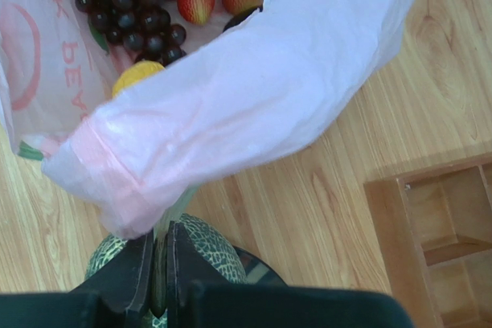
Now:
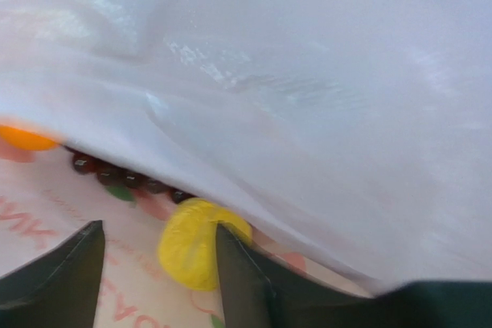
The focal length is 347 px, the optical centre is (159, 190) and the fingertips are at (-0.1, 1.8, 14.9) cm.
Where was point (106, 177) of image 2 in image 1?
[99, 20]
